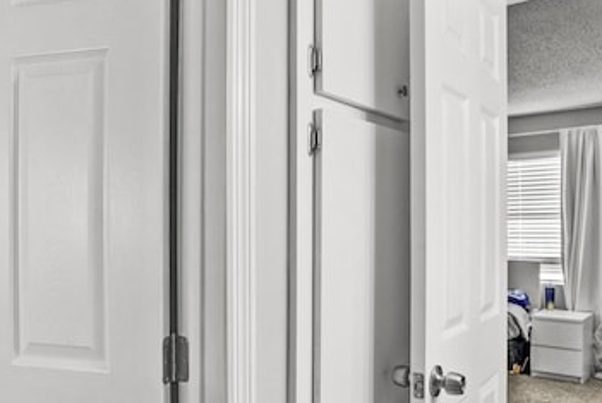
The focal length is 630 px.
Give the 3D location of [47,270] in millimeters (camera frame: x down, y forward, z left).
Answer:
(132, 1171, 489)

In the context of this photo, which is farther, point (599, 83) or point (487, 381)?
point (599, 83)

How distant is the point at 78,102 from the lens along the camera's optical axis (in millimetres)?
1171

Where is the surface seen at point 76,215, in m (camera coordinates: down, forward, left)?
(0.03, 1.16, 0.43)

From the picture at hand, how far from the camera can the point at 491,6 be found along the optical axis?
73.4 inches

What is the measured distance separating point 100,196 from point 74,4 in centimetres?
36

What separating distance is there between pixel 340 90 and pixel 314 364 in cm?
58

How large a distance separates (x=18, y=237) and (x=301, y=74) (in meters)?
0.64

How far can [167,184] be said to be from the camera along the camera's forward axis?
1136 mm

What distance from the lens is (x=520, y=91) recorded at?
5.16 metres

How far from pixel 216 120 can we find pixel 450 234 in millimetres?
656

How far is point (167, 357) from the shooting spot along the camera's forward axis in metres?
1.11

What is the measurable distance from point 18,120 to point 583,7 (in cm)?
333

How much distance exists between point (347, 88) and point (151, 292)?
613 mm

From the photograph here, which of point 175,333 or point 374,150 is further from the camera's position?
point 374,150

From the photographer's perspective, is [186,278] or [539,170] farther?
[539,170]

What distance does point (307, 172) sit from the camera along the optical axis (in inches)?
49.9

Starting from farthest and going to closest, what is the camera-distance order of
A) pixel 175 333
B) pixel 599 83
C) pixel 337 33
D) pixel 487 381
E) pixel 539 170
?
pixel 539 170 → pixel 599 83 → pixel 487 381 → pixel 337 33 → pixel 175 333

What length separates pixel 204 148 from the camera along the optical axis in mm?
1125

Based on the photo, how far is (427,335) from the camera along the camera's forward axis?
4.41 ft

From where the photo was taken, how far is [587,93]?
17.1 feet

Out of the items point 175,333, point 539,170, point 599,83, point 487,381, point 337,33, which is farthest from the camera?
point 539,170

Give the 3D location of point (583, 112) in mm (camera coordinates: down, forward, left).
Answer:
(-756, 5736, -2433)
